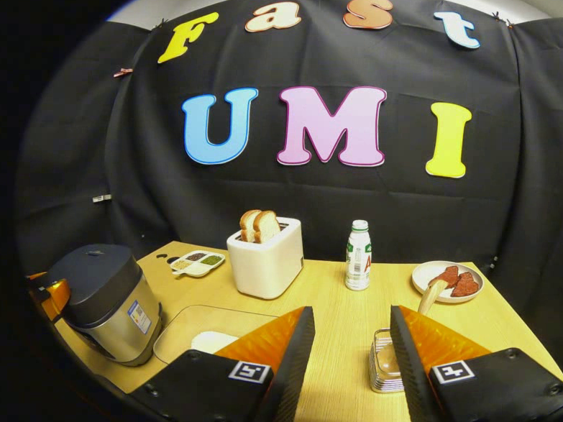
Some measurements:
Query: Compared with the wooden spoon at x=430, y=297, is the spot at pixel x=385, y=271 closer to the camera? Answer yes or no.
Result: No.
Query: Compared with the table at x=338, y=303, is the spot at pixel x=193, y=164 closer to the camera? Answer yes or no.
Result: No.
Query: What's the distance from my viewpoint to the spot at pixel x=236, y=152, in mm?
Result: 793 mm.
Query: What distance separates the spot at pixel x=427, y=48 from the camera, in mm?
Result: 533 mm.
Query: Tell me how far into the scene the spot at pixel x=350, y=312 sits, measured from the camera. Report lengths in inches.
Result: 18.1 in.
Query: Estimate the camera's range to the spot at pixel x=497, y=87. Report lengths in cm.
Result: 48.0 cm.
